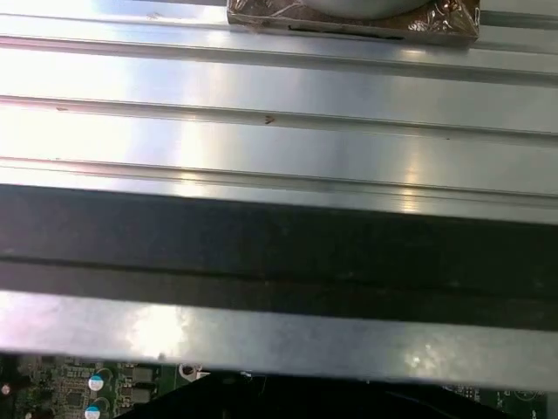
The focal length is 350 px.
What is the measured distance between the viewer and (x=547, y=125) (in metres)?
0.22

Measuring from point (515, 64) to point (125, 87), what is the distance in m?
0.26

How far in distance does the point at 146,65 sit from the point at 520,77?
24.8 centimetres

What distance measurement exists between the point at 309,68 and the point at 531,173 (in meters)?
0.16

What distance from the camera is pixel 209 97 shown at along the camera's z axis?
0.23 metres

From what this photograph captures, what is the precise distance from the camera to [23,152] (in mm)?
221

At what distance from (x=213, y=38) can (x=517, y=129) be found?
207 millimetres

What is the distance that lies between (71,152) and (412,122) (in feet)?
0.73

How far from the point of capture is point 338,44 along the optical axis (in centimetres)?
22.6

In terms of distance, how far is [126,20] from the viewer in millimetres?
225

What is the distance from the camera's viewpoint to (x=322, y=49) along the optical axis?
0.23m

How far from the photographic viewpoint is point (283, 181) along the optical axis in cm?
22.6

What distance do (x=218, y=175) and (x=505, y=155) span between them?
188mm

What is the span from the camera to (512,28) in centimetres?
22.8

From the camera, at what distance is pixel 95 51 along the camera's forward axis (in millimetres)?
226

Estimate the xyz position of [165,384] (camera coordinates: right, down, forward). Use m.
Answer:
(-0.059, 0.090, 0.181)

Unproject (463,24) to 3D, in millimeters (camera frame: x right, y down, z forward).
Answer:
(118, -119, 216)

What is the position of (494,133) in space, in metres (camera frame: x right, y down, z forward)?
(0.144, -0.053, 0.226)
